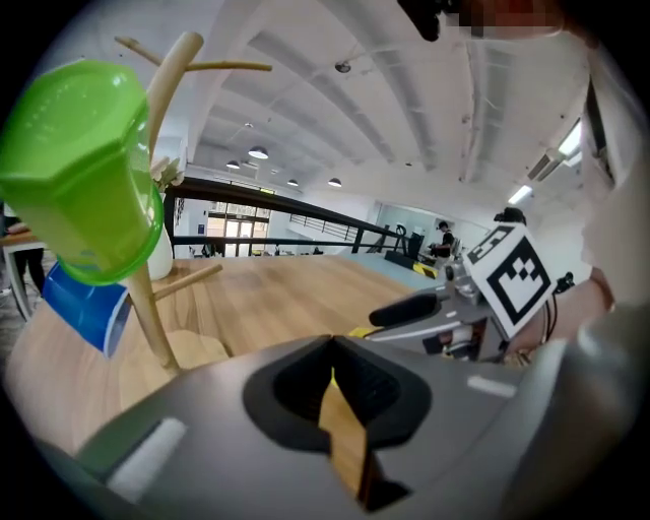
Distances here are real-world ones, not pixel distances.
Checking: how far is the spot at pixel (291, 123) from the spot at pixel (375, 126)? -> approximately 95 inches
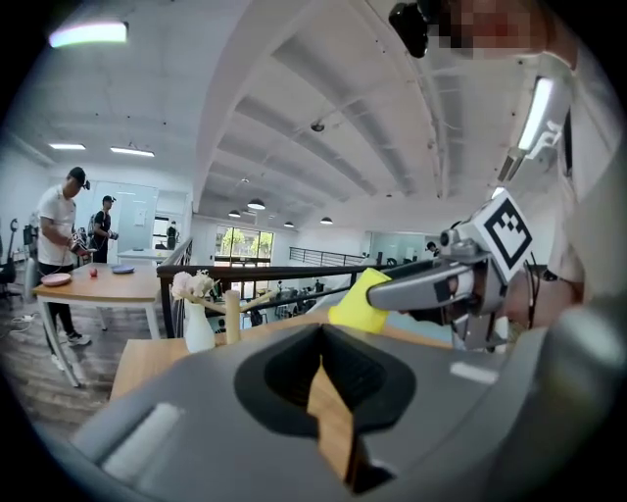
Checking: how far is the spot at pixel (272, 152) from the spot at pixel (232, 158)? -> approximately 53 inches
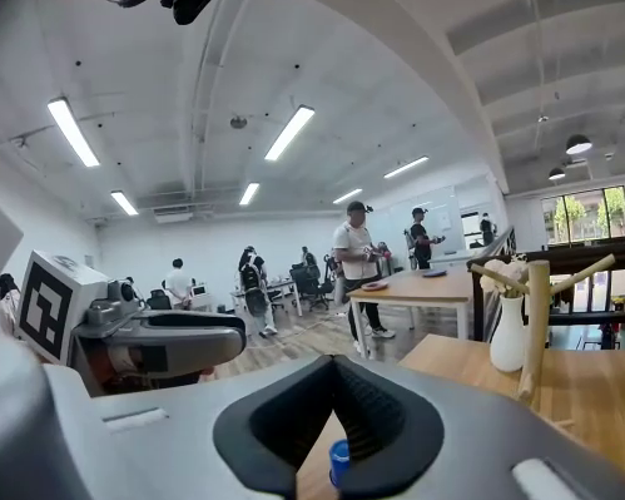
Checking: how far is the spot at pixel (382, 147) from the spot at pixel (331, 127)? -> approximately 70 inches
